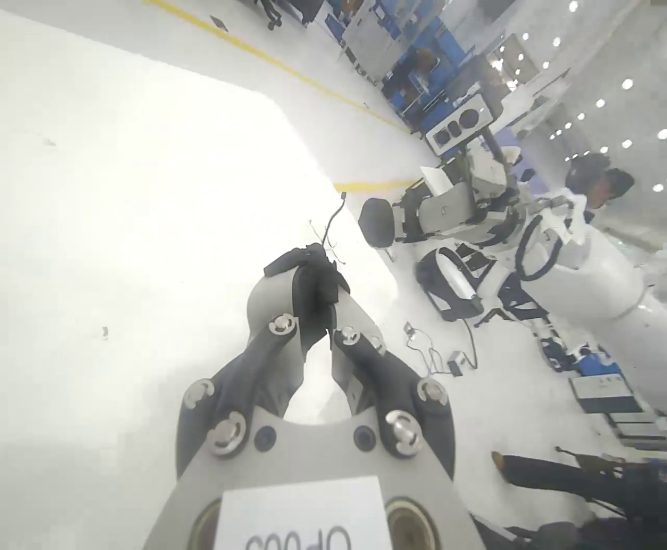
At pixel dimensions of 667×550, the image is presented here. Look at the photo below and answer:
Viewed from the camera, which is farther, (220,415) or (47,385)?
(47,385)

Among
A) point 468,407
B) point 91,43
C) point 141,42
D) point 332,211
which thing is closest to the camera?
point 91,43

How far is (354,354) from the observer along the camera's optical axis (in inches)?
3.25

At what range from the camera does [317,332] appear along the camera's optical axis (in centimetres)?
12.3

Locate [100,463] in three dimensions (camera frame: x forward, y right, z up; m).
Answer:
(0.172, -0.163, -0.141)

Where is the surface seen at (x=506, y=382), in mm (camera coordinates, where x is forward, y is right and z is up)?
(2538, 2026, -1194)

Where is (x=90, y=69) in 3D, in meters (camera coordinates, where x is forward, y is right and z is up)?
(0.300, -0.297, 0.263)

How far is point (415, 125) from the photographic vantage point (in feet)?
16.669

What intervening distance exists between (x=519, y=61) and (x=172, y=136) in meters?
6.825

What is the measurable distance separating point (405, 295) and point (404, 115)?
188.57 inches

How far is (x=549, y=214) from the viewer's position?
21.3cm

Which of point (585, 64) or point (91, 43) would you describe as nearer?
point (91, 43)

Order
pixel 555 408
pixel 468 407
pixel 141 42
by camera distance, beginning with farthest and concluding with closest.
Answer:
pixel 555 408 > pixel 468 407 > pixel 141 42

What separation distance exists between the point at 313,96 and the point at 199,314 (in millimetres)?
3019

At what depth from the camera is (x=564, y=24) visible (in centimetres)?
395.0

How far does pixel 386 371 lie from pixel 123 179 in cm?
34.6

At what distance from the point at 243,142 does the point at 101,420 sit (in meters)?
0.443

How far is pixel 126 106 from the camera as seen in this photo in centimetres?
31.1

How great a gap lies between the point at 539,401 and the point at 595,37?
235.04 inches

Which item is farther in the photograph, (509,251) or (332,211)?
(332,211)

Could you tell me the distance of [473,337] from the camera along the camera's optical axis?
249.9 centimetres

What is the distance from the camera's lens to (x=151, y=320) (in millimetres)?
230

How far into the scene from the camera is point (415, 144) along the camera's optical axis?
471.0cm
